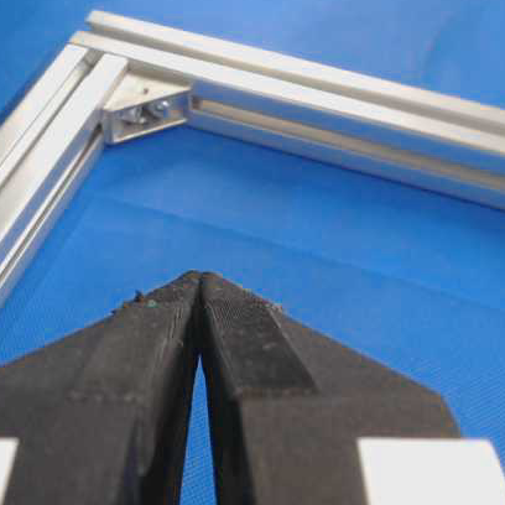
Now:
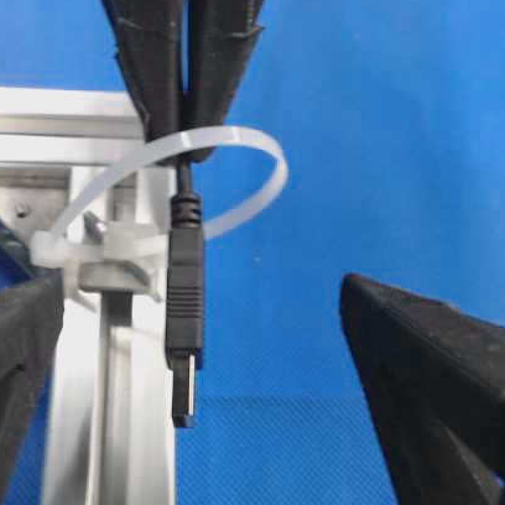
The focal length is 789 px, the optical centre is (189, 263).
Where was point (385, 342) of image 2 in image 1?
on the gripper
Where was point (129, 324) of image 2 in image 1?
out of view
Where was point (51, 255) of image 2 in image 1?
out of view
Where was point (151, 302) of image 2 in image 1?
out of view
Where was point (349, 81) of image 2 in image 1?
out of view
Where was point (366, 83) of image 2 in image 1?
out of view
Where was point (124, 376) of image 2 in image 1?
out of view
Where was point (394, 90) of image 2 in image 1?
out of view
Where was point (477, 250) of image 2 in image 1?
out of view
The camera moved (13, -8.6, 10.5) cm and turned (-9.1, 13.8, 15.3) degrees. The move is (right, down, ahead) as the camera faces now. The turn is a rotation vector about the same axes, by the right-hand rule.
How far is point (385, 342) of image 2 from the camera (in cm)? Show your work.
In image 1: it moves with the camera, so can't triangulate
Depth by eye ~ 12.6 cm
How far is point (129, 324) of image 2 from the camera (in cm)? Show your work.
In image 1: out of view, so can't triangulate
Depth by eye ~ 19.8 cm
